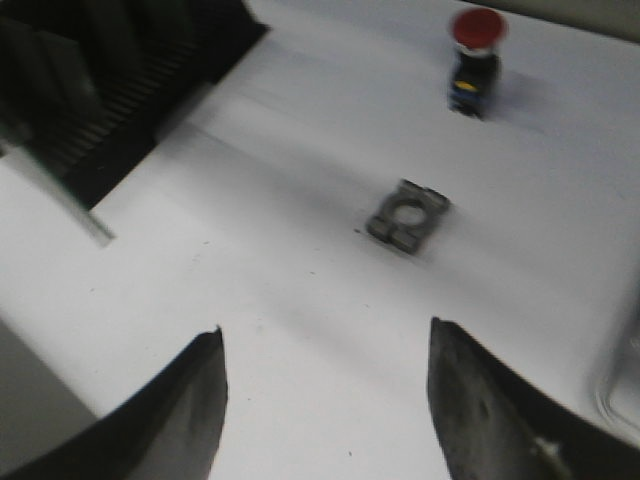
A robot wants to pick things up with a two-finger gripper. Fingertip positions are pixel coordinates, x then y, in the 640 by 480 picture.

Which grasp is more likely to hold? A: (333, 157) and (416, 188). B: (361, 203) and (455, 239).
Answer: B

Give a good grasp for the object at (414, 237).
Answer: [[372, 201], [446, 237]]

